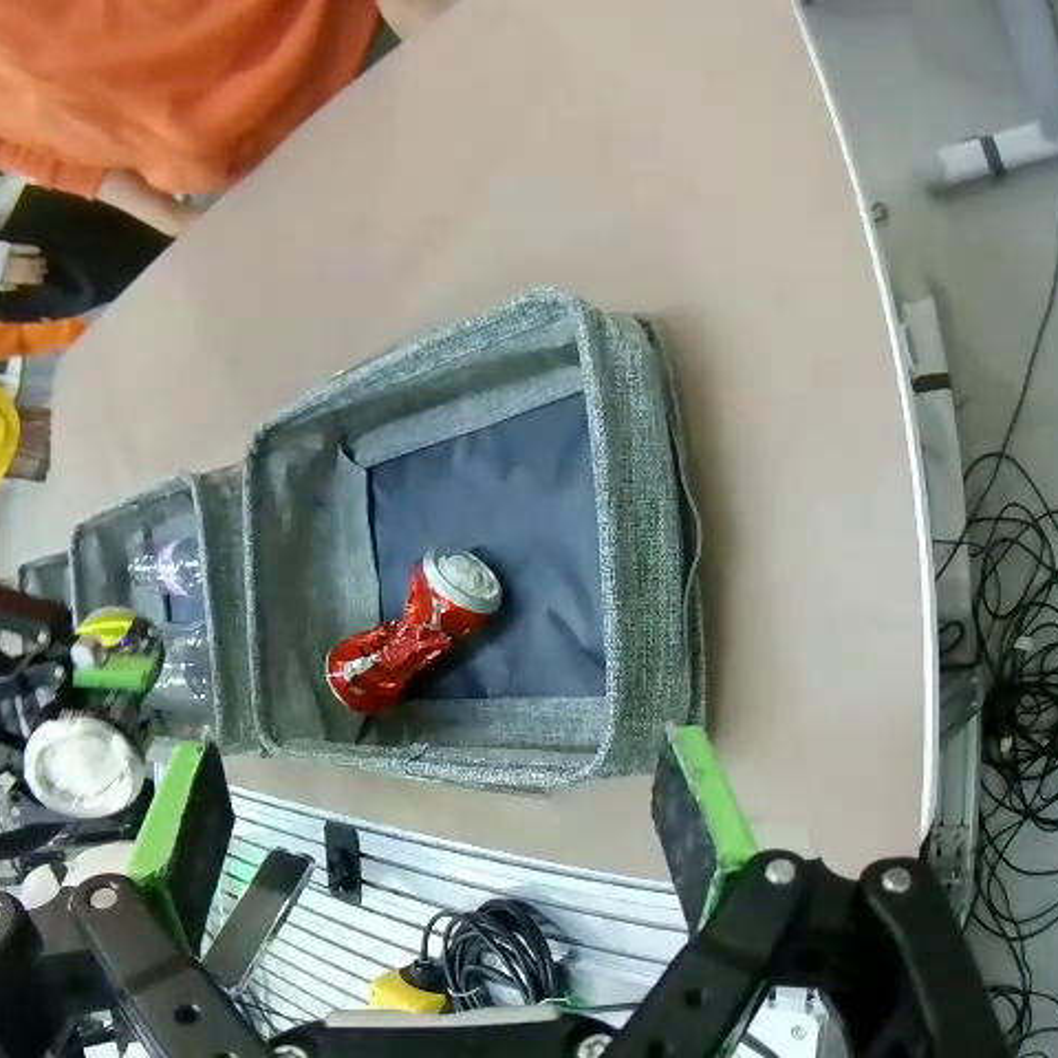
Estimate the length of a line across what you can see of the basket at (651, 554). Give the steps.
Actual size ≈ 22.8 cm
Opposite edges: (350, 371), (432, 780)
Size in the image = √((432 - 350)² + (780 - 371)²) = 417 px
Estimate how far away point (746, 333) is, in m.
0.356
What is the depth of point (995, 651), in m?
0.912
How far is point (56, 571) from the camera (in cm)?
101.2
